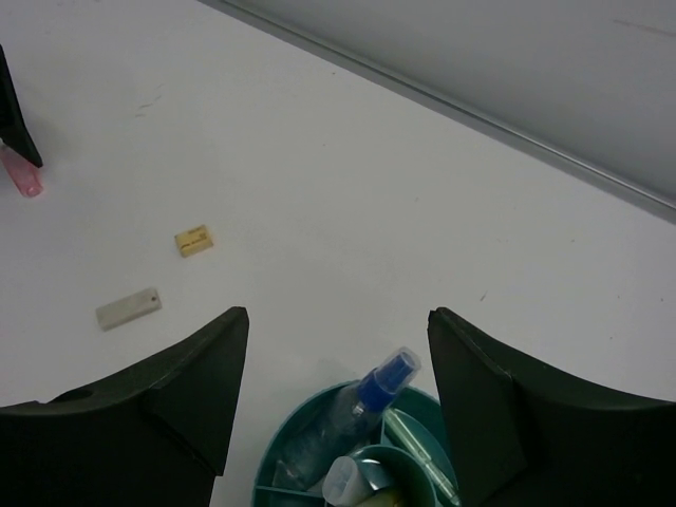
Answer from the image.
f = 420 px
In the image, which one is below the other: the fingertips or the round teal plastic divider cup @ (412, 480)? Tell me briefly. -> The round teal plastic divider cup @ (412, 480) appears below the fingertips in the image.
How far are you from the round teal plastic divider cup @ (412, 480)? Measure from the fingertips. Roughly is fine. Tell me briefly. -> approx 15 centimetres
